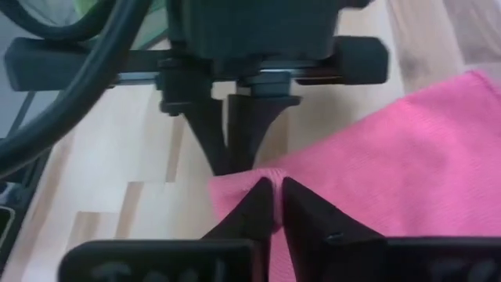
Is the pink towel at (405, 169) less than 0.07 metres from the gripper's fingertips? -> No
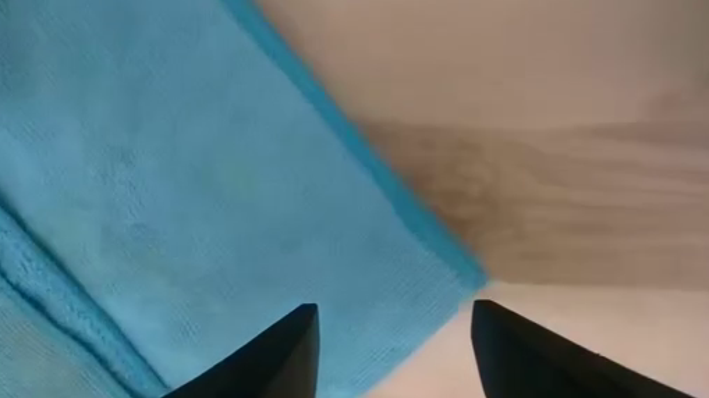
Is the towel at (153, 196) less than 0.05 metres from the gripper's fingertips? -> No
